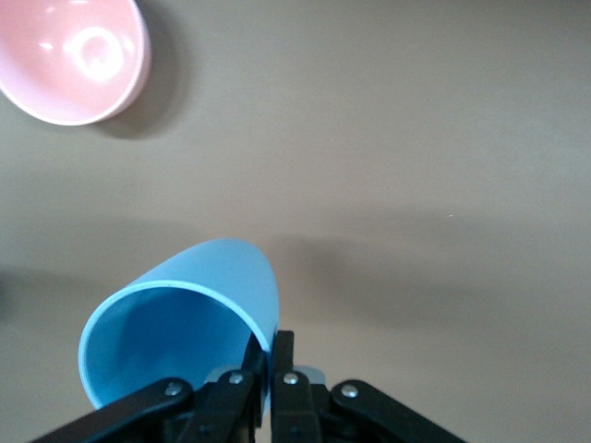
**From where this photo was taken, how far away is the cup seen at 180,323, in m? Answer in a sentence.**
The cup seen at 180,323 appears at a camera distance of 0.204 metres.

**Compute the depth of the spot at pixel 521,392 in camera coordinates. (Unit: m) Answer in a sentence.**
The spot at pixel 521,392 is at a depth of 0.396 metres.

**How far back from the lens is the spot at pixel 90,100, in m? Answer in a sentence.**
The camera depth at the spot at pixel 90,100 is 0.331 metres.

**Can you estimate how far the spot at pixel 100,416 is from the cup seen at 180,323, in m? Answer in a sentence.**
Between the cup seen at 180,323 and the spot at pixel 100,416, the distance is 0.107 metres.

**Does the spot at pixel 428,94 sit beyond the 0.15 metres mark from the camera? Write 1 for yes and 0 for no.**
1

